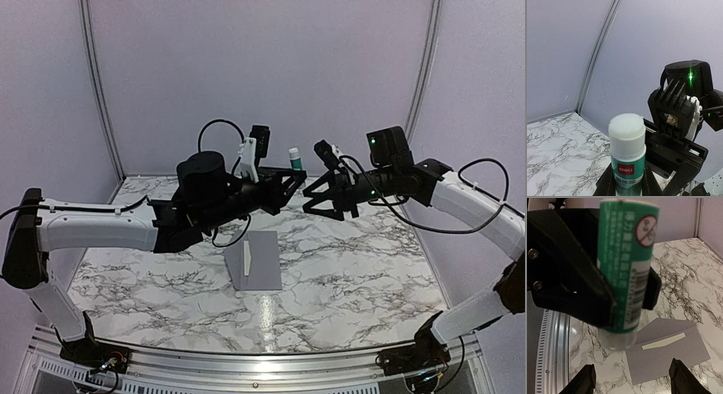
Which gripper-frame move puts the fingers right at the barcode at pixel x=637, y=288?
Right 0.1 inches, then up 2.7 inches, then back 0.6 inches

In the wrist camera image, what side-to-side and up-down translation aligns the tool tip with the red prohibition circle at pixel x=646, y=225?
Right 0.2 inches, then up 3.5 inches

